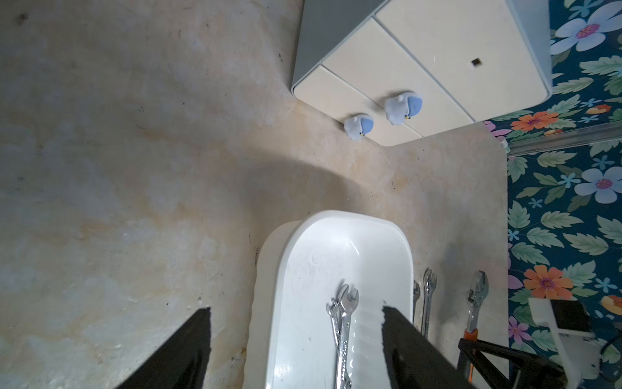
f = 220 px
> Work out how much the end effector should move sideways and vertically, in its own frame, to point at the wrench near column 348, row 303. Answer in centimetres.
right: 5.4 cm, then down: 12.6 cm
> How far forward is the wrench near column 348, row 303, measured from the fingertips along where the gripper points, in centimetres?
about 10.7 cm
